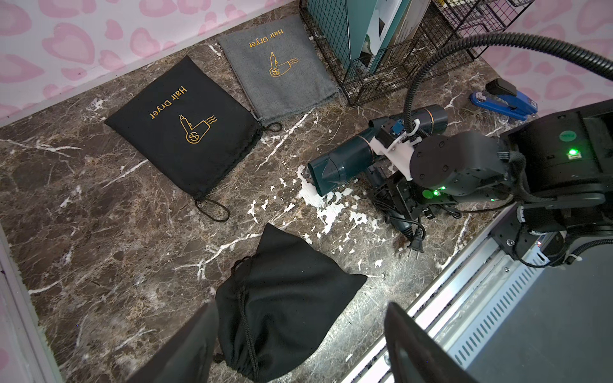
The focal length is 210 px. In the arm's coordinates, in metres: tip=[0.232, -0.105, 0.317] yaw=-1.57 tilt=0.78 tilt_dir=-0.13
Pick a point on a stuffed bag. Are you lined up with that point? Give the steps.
Stuffed bag: pixel (285, 281)
Where the gripper would land if it went straight down: (280, 278)
Gap right in the image ~ 0.008 m
Gap up in the image ~ -0.005 m
Image right, in the arm's axes = (cos(yaw), sin(yaw)) = (cos(-1.57), sin(-1.57)) = (0.001, -1.000)
Image up, in the arm's axes = (-sin(yaw), cos(yaw)) = (1.000, 0.001)
Move = gap right * image right + gap up * image up = 0.008 * (0.001, -1.000) + (-0.005) * (1.000, 0.001) = (-0.005, -0.008) m
Target = tip + move = (0.232, -0.105) + (-0.005, -0.008) = (0.227, -0.113) m
Length of the move = sqrt((-0.005)**2 + (-0.008)**2) = 0.009 m
Lined up (within 0.02 m)? 0.009 < 0.02, so yes
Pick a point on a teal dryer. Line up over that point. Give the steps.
Teal dryer: pixel (344, 162)
Where the gripper would land if it went straight down: (280, 278)
Gap right in the image ~ 0.115 m
Gap up in the image ~ 0.184 m
Image right, in the arm's axes = (cos(yaw), sin(yaw)) = (cos(-1.57), sin(-1.57)) = (0.001, -1.000)
Image up, in the arm's axes = (-sin(yaw), cos(yaw)) = (1.000, 0.001)
Move = gap right * image right + gap up * image up = 0.115 * (0.001, -1.000) + 0.184 * (1.000, 0.001) = (0.184, -0.115) m
Target = tip + move = (0.232, -0.105) + (0.184, -0.115) = (0.416, -0.220) m
Length of the move = sqrt(0.184**2 + (-0.115)**2) = 0.217 m
Lined up before the move (within 0.02 m)? 0.217 >= 0.02, so no
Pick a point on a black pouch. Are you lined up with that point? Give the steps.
Black pouch: pixel (186, 133)
Where the gripper would land if it went straight down: (280, 278)
Gap right in the image ~ -0.191 m
Gap up in the image ~ 0.255 m
Image right, in the arm's axes = (cos(yaw), sin(yaw)) = (cos(-1.57), sin(-1.57)) = (0.001, -1.000)
Image up, in the arm's axes = (-sin(yaw), cos(yaw)) = (1.000, 0.001)
Move = gap right * image right + gap up * image up = -0.191 * (0.001, -1.000) + 0.255 * (1.000, 0.001) = (0.255, 0.191) m
Target = tip + move = (0.232, -0.105) + (0.255, 0.191) = (0.487, 0.086) m
Length of the move = sqrt(0.255**2 + 0.191**2) = 0.319 m
Lined up (within 0.02 m)? 0.319 >= 0.02, so no
